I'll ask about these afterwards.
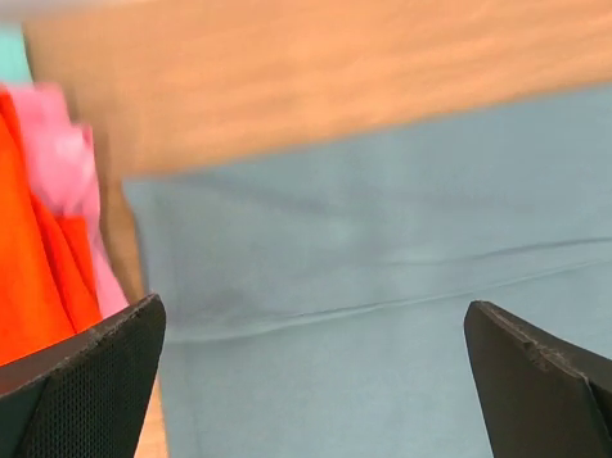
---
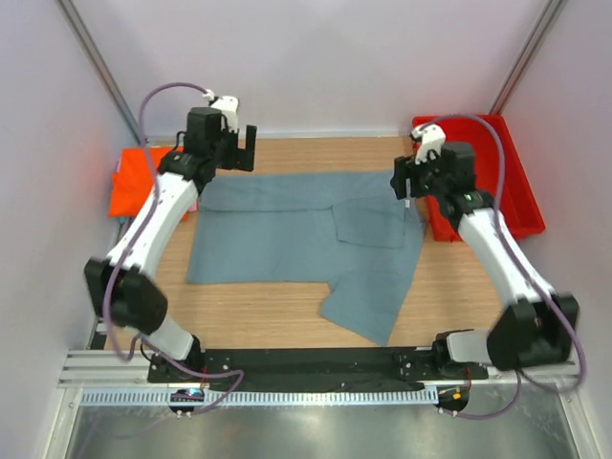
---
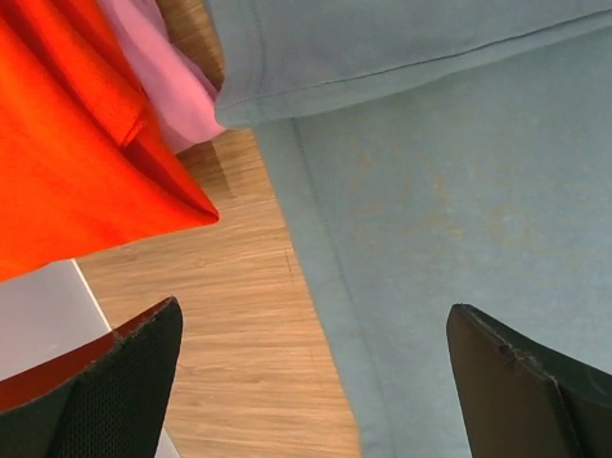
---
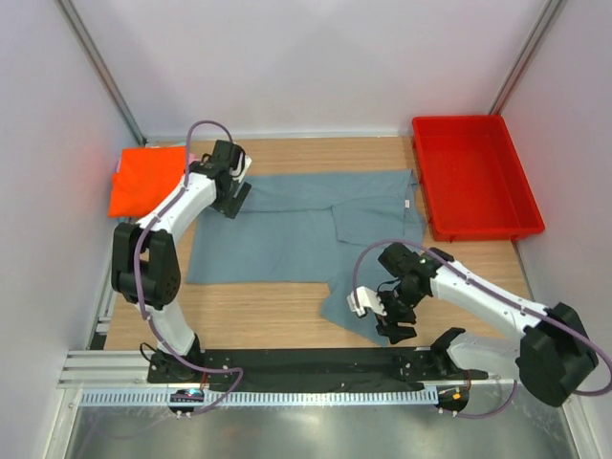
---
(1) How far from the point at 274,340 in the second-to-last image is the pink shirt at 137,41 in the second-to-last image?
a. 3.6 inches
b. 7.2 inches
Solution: b.
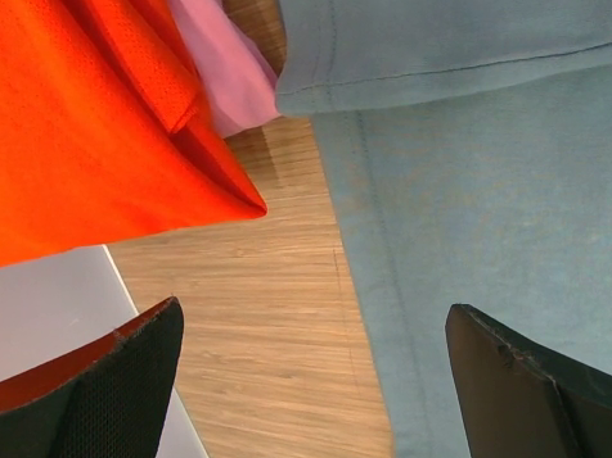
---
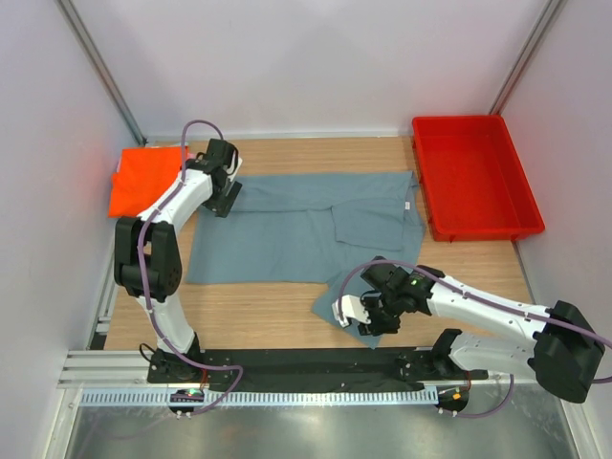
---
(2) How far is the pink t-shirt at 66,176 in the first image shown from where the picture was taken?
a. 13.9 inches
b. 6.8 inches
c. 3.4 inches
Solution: a.
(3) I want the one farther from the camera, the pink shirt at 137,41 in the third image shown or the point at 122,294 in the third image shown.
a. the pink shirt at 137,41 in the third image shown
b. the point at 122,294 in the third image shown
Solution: b.
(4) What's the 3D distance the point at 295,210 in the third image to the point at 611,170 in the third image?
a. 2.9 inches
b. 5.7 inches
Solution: b.
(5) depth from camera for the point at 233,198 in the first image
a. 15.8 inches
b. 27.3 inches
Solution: a.
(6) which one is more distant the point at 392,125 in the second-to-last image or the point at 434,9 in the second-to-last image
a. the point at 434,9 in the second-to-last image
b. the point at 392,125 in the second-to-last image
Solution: b.
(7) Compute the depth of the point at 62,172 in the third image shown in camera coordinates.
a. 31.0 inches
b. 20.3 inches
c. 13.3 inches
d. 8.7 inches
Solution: d.
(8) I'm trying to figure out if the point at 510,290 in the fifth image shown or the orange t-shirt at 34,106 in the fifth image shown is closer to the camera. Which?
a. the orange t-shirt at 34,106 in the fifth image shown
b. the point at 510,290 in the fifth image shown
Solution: a.
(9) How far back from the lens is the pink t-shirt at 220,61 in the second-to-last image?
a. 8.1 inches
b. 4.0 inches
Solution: a.
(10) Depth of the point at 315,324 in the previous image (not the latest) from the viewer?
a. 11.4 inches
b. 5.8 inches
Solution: a.
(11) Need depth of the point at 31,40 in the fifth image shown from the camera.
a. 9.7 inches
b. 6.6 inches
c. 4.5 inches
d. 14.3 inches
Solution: b.
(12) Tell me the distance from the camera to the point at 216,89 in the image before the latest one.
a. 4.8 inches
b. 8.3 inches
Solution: b.
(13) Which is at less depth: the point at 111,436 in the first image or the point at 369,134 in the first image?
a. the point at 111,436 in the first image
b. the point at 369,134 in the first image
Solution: a.
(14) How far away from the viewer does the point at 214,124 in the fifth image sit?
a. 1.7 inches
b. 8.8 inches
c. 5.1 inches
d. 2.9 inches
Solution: b.
